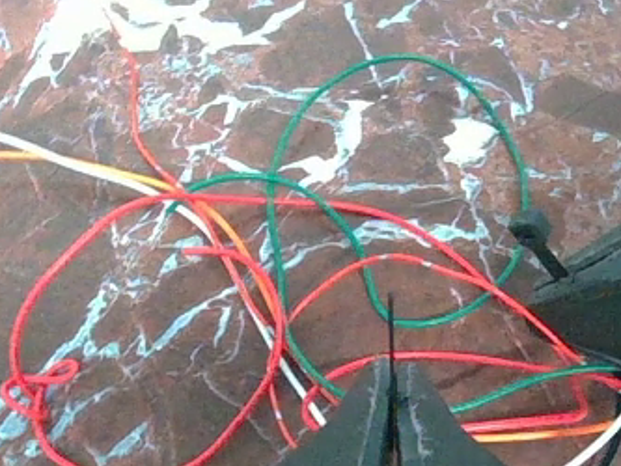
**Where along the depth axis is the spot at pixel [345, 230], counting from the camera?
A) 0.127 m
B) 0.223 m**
B)

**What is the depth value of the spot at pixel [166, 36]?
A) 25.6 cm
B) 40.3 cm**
A)

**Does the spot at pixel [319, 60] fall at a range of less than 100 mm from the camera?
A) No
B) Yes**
A)

